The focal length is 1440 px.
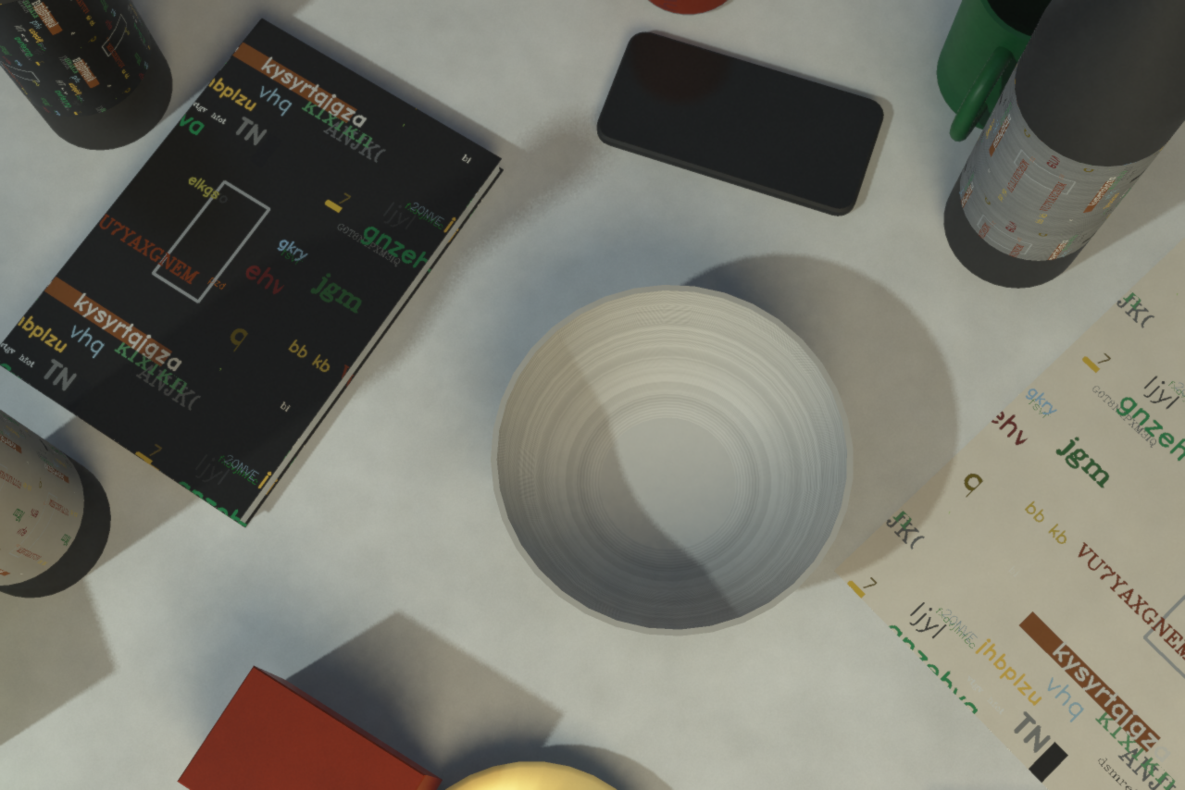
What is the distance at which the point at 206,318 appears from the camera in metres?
0.770

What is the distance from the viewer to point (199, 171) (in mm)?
795

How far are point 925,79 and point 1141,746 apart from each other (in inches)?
14.94

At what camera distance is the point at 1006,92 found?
2.186 feet

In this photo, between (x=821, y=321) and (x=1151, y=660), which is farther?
(x=821, y=321)

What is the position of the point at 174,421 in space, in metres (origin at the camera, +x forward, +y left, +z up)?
(0.754, 0.219, -0.014)

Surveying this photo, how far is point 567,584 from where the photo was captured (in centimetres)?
69.7

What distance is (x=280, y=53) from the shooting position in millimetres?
816

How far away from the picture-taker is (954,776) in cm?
70.9

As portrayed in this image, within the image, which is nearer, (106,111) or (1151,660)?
(1151,660)

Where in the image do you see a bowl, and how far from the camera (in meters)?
(672, 460), 0.754 meters

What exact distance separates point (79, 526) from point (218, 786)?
0.154 m

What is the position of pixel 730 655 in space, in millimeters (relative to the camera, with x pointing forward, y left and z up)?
(728, -70, -132)

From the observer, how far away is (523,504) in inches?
28.17

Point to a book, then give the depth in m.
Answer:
[250, 269], 0.778 m

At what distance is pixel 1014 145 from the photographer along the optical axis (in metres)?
0.666

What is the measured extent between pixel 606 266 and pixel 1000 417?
0.740 feet

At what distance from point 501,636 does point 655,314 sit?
183 mm
